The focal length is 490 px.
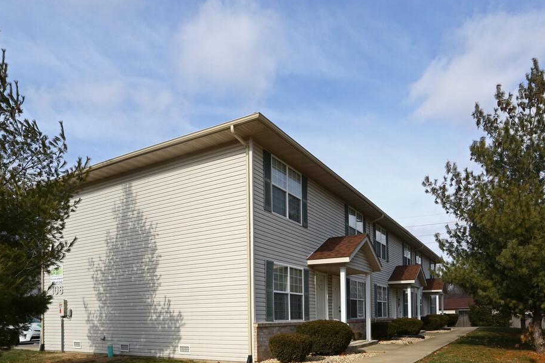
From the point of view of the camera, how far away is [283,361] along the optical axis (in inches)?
452

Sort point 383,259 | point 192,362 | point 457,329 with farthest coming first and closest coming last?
point 457,329, point 383,259, point 192,362

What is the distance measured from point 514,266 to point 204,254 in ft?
26.1

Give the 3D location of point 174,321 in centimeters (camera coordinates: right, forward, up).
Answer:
(-269, 1351, -386)

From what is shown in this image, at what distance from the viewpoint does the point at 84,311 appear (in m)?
15.9

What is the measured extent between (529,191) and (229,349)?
30.5ft

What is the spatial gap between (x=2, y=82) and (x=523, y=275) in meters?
13.1

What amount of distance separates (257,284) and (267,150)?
366 cm

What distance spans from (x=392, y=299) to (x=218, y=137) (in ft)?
54.1

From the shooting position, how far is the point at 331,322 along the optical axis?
13151 millimetres

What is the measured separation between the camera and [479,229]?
14.0 m

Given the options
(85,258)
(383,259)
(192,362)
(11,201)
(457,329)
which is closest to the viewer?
(11,201)

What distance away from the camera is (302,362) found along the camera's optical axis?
461 inches

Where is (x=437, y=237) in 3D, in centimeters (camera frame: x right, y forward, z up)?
(512, 1504, -174)

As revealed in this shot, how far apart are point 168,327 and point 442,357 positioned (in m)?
7.41

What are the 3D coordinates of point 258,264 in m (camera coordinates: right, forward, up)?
(-0.35, 12.54, -2.14)

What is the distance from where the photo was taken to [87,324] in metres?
15.8

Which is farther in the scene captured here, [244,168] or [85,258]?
[85,258]

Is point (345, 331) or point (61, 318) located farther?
point (61, 318)

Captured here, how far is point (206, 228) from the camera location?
522 inches

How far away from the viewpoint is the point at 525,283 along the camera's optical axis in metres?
12.3

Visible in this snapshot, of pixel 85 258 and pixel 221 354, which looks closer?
pixel 221 354

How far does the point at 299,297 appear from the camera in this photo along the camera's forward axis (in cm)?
1457
